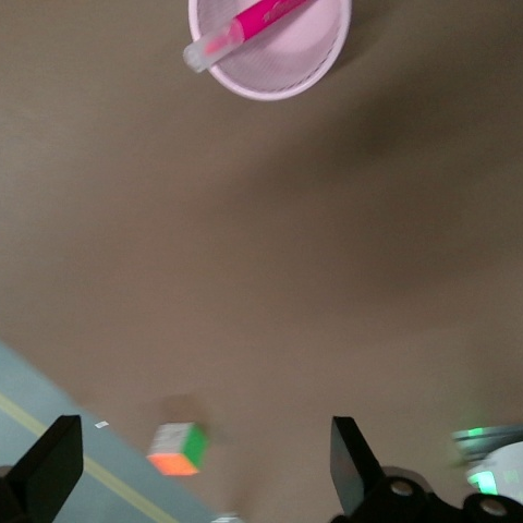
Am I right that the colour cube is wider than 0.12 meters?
no
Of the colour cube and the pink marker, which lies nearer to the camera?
pink marker
